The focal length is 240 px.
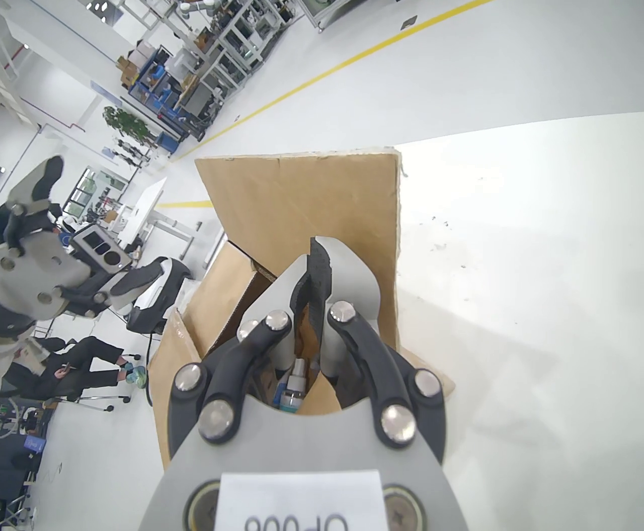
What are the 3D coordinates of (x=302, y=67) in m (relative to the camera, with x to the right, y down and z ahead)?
(-0.155, -2.249, 2.814)

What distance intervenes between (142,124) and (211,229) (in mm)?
4322

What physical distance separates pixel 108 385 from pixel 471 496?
8.311 feet

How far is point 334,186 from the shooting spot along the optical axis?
0.385ft

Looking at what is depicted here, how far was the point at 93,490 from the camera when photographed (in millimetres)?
1751

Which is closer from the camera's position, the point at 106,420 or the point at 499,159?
the point at 499,159

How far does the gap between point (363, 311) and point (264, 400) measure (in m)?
0.047

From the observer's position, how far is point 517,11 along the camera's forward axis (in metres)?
1.151

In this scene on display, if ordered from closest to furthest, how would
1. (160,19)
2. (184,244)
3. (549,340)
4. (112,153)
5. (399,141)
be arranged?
(549,340)
(399,141)
(184,244)
(160,19)
(112,153)

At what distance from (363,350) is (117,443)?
2847 mm

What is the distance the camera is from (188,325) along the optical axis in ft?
1.050

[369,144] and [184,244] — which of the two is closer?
[369,144]

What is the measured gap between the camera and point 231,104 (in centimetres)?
426.5

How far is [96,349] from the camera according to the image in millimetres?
1828

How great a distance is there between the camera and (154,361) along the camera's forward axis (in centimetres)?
33.2

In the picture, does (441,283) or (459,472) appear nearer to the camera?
(459,472)

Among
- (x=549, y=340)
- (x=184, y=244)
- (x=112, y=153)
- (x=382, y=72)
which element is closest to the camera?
(x=549, y=340)

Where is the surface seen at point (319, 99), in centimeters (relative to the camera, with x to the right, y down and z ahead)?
(3.8, -141.6, 216.7)

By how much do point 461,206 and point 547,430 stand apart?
25.5 cm

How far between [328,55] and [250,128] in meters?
1.276

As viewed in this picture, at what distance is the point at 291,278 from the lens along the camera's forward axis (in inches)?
4.27

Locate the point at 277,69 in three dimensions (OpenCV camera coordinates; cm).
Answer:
(-55.3, -270.7, 343.5)

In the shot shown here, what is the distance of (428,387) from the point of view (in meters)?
0.065
